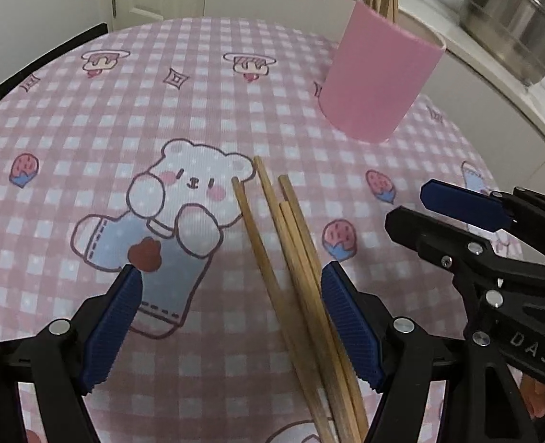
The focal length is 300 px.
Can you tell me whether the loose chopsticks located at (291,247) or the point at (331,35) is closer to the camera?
the loose chopsticks located at (291,247)
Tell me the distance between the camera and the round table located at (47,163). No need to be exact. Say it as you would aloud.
sixteen centimetres
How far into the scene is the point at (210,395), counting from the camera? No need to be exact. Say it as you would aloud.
thirteen centimetres
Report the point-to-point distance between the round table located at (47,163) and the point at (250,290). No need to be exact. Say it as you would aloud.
sixteen centimetres
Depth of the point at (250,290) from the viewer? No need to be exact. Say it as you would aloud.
sixteen centimetres
